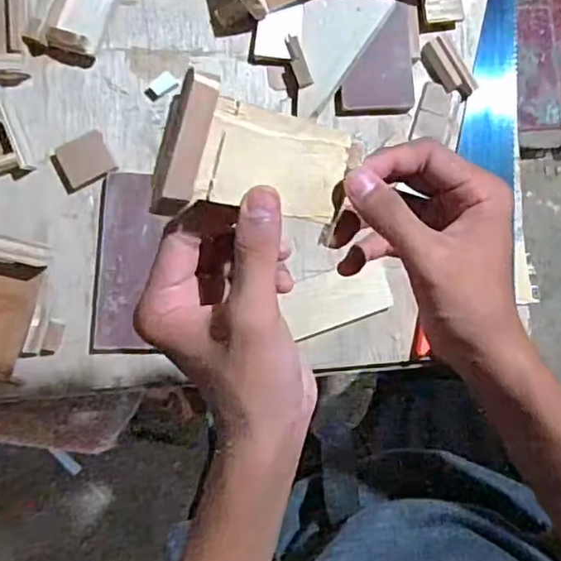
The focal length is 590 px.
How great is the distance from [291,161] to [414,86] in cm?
47.7

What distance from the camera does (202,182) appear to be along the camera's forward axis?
0.929ft

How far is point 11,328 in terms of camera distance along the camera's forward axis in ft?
2.271

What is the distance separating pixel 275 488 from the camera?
12.81 inches

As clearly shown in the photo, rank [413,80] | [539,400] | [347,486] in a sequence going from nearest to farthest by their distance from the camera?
[539,400] → [347,486] → [413,80]

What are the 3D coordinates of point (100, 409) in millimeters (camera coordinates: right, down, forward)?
(-221, 156, 830)

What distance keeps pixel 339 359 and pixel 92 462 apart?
3.023ft

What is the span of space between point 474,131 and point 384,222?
1.609 ft

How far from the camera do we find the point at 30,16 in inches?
26.23

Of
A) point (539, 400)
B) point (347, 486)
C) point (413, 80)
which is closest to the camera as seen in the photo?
point (539, 400)

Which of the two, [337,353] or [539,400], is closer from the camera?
[539,400]

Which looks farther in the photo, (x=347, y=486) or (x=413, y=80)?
(x=413, y=80)

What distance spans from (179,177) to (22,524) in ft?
4.761

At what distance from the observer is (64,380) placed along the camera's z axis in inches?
28.31

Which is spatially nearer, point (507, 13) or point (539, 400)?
point (539, 400)

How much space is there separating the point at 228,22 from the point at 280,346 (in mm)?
535

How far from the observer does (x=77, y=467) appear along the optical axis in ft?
4.755

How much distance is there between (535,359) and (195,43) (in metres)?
0.564

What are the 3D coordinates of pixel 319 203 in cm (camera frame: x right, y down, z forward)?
(2.1, -4.1, 30.7)

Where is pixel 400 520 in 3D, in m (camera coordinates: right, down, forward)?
(0.078, 0.148, 0.394)

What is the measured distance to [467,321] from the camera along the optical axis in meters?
0.289

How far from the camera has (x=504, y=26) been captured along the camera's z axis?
0.709 metres

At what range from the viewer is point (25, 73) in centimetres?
68.6
